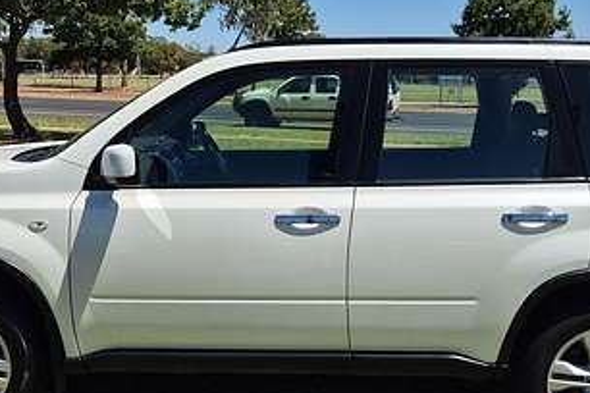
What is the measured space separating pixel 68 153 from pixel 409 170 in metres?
1.48

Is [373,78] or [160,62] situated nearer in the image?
[373,78]

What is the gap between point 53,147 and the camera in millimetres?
4413

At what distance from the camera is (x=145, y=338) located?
3974mm

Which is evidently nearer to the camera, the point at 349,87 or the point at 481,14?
the point at 349,87

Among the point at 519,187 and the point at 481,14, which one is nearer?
the point at 519,187

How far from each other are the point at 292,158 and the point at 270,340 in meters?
0.83

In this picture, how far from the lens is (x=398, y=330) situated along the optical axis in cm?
387

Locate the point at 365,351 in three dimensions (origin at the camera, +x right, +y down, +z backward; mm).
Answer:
(307, 678, -3932)

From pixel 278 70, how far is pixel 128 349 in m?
1.40

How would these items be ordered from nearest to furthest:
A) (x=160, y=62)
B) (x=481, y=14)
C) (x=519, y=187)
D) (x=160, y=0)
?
(x=519, y=187)
(x=160, y=0)
(x=481, y=14)
(x=160, y=62)

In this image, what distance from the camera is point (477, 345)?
12.7 feet

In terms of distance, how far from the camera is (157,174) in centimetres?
395

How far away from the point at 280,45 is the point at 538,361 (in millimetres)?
1792

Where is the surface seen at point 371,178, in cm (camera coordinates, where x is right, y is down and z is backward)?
(32, -8, -388)

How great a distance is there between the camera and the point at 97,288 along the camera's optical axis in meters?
3.92

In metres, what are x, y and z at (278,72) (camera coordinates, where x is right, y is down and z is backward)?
(-0.07, -0.54, -4.04)

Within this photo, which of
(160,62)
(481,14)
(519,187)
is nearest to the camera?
(519,187)

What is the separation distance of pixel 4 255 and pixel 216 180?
0.96 metres

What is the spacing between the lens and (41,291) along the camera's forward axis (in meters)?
3.93

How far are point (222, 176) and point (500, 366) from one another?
4.83 feet

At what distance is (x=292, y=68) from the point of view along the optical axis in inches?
159

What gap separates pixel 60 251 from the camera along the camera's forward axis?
12.8 ft
